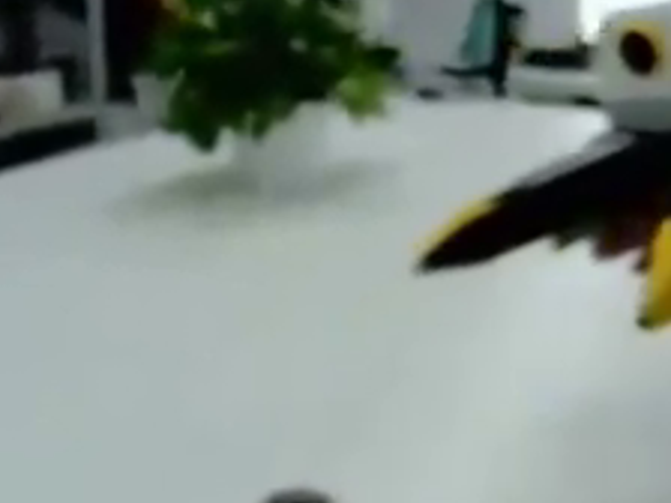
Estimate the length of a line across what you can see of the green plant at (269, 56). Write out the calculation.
True size ≈ 28.5 cm
Endpoints: (162, 79), (367, 36)
Size in the image = √((367 - 162)² + (79 - 36)²) = 209 px
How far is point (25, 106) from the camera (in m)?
2.209
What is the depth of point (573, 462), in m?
0.345
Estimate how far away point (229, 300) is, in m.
0.556
